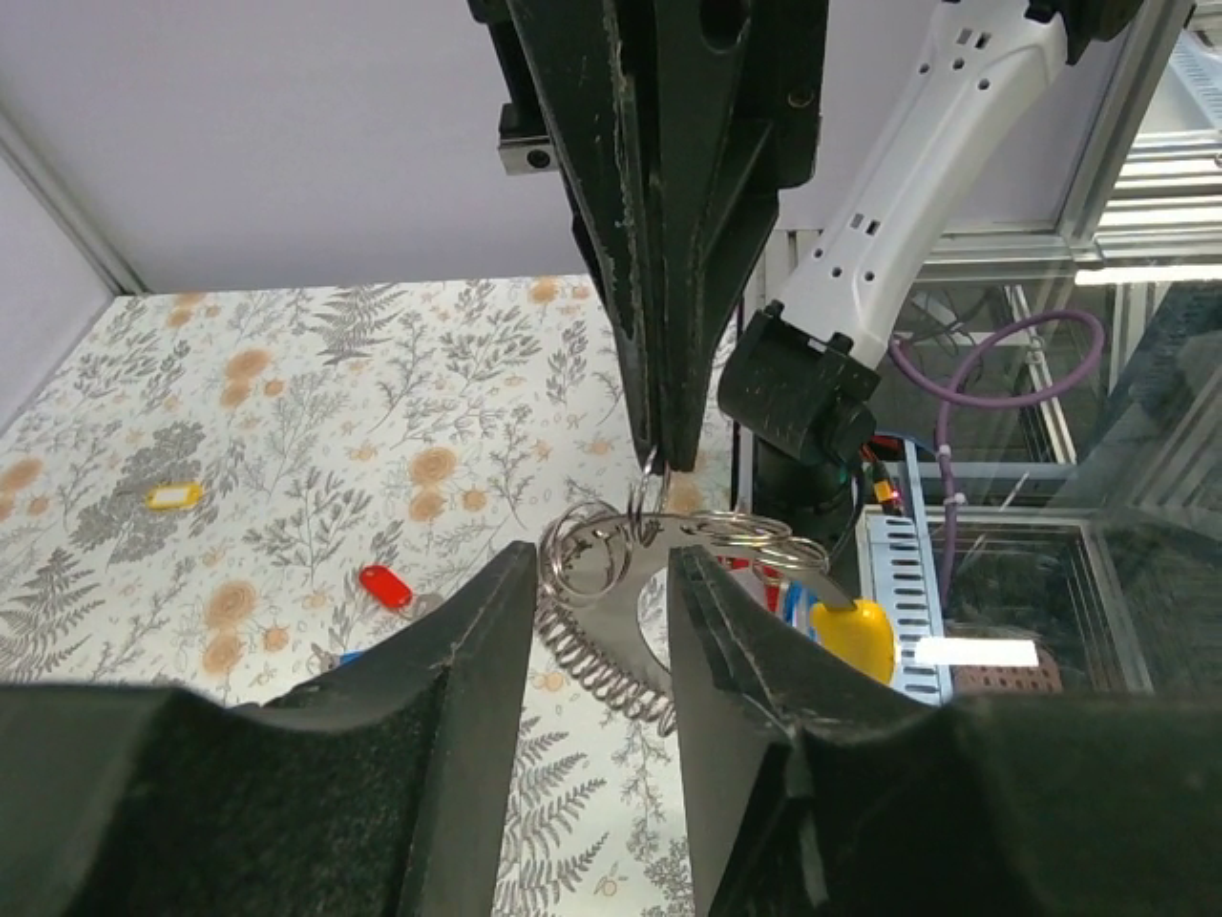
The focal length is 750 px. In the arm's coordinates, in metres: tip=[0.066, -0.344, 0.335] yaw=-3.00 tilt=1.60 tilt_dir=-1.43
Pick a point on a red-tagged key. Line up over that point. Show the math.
Red-tagged key: pixel (379, 577)
Where the gripper would land: (679, 905)
Gap right in the image ~ -0.205 m
Gap up in the image ~ 0.213 m
Image right, in the arm's axes = (cos(yaw), sin(yaw)) = (cos(-3.00), sin(-3.00)) = (-0.990, -0.141)
Image up, in the arm's axes = (-sin(yaw), cos(yaw)) = (0.141, -0.990)
Move = gap right * image right + gap up * image up = -0.205 * (-0.990, -0.141) + 0.213 * (0.141, -0.990) = (0.233, -0.182) m
Goal = tip + move = (0.066, -0.344) + (0.233, -0.182) = (0.299, -0.526) m
Length of the move = sqrt(0.233**2 + (-0.182)**2) = 0.296 m
Lined up already (within 0.02 m)? 0.296 >= 0.02, so no
